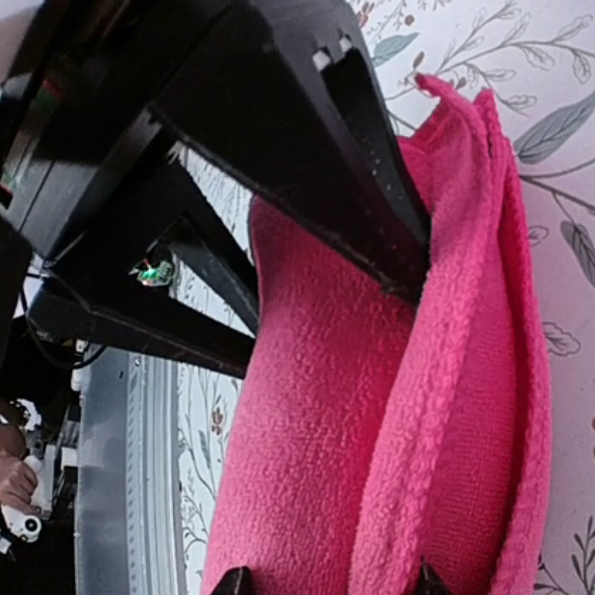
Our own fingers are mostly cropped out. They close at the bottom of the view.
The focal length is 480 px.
(1) What three-part shift, in the hand's frame, reaches the hot pink towel seen at column 390, row 438? [mm] Tell me briefly.
Solution: Looks like 12 mm right, 33 mm up and 9 mm forward.
